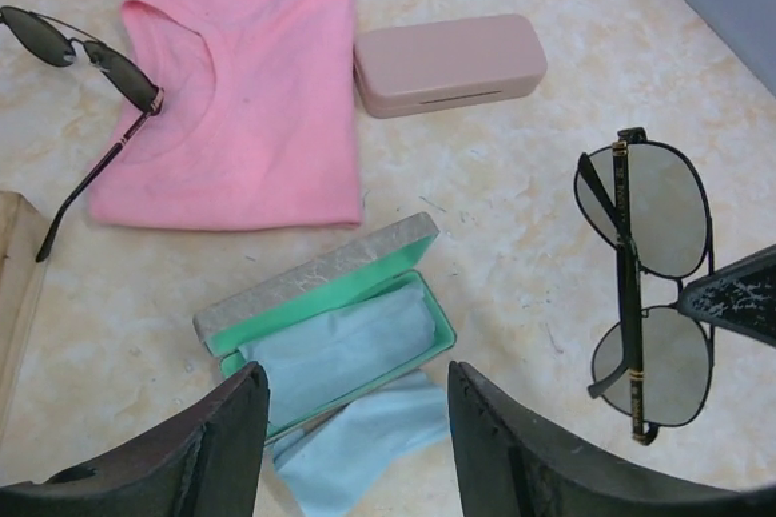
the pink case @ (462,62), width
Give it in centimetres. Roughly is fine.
7

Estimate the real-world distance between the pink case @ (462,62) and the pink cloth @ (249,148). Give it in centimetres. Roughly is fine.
20

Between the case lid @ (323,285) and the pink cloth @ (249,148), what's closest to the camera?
case lid

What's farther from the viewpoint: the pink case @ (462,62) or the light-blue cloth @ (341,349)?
pink case

